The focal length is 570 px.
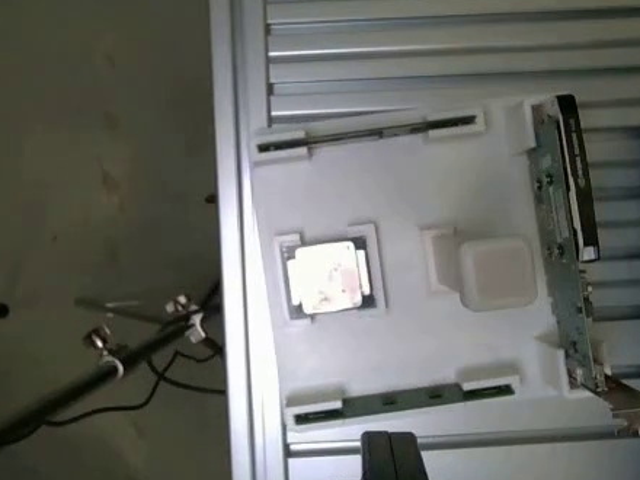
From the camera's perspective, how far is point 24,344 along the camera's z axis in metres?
1.28

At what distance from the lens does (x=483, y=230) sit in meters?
0.36

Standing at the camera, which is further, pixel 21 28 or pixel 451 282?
pixel 21 28

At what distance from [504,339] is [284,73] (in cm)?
22.6

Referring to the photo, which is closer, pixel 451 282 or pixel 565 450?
pixel 451 282

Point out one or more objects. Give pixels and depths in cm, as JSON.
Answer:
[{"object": "expansion card", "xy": [566, 229], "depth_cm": 29.4}, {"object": "square silver processor chip", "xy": [326, 275], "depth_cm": 35.7}, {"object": "ram", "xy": [392, 396], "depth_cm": 36.3}, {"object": "white tray", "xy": [392, 200], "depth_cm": 36.8}, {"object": "rounded white block", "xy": [493, 272], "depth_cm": 22.6}]

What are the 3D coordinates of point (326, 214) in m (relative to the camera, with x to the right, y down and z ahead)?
(0.004, -0.017, 0.370)

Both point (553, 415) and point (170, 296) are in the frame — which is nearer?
point (553, 415)

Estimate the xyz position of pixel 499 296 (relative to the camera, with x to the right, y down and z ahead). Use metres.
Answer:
(0.072, 0.022, 0.226)

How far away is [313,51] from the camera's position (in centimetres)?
38.0

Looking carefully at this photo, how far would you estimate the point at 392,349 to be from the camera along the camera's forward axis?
368 mm

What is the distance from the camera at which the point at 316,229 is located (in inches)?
14.58

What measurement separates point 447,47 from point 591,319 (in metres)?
0.20

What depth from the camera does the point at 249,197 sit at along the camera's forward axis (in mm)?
384

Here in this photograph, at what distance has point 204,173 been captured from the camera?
1.25m

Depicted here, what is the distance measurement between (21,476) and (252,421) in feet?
3.78

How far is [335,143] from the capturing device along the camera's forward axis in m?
0.37

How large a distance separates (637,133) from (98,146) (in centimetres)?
115.0
